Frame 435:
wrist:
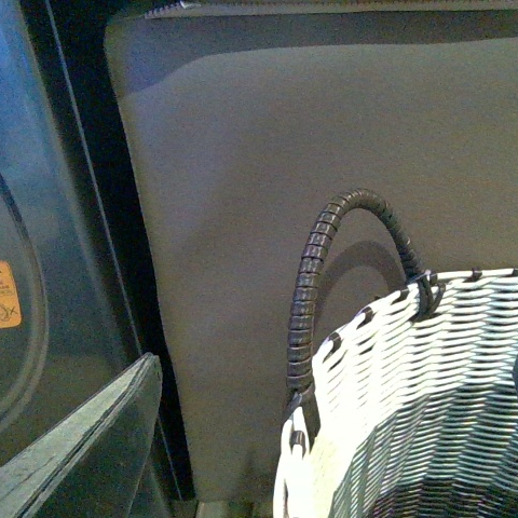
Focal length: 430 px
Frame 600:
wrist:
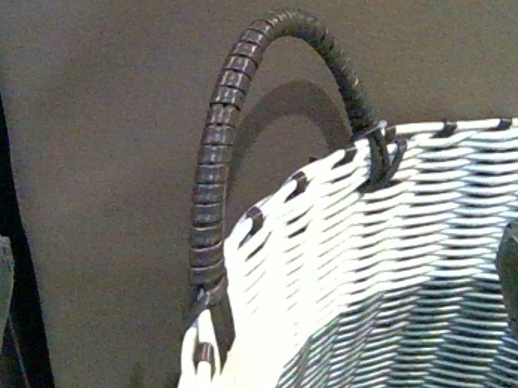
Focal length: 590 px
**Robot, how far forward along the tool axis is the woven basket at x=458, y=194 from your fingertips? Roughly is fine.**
19 centimeters

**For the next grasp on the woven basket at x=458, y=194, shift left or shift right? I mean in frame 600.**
right

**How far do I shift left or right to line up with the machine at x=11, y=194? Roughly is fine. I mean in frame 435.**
19 centimeters to the left

